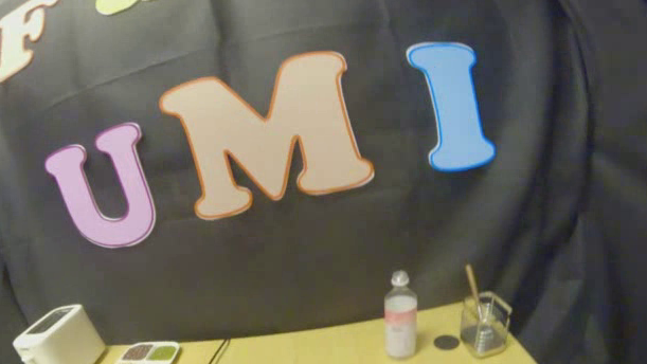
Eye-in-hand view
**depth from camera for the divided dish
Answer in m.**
Approximately 0.580 m

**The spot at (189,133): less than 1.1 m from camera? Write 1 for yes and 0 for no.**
1

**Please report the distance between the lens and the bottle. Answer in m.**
Approximately 0.575 m

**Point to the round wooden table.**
No round wooden table in view, so I can't say.

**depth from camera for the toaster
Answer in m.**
Approximately 0.467 m

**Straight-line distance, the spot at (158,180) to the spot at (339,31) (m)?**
Approximately 0.526 m

